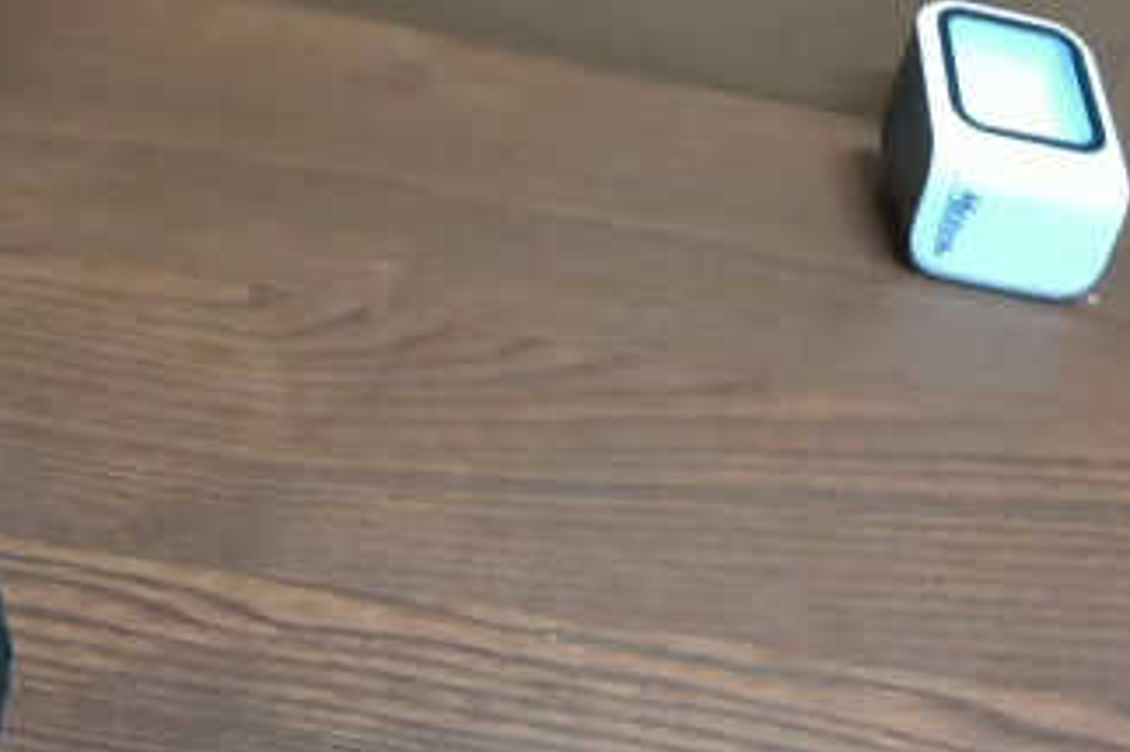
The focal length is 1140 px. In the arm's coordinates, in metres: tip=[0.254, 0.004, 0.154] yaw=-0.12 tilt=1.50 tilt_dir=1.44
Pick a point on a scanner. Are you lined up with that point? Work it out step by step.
Scanner: pixel (1009, 152)
Where the gripper would land, going straight down: below the image
Error right in the image ~ 0.201 m
Error up in the image ~ 0.363 m
Image right, in the arm's axes = (cos(yaw), sin(yaw)) = (cos(-0.12), sin(-0.12)) = (0.993, -0.120)
Image up, in the arm's axes = (-sin(yaw), cos(yaw)) = (0.120, 0.993)
Move = error right * image right + error up * image up = 0.201 * (0.993, -0.120) + 0.363 * (0.120, 0.993) = (0.243, 0.336) m
Goal = tip + move = (0.254, 0.004) + (0.243, 0.336) = (0.497, 0.340) m
Distance to move = sqrt(0.243**2 + 0.336**2) = 0.415 m
Lined up (within 0.02 m)? 0.415 >= 0.02, so no
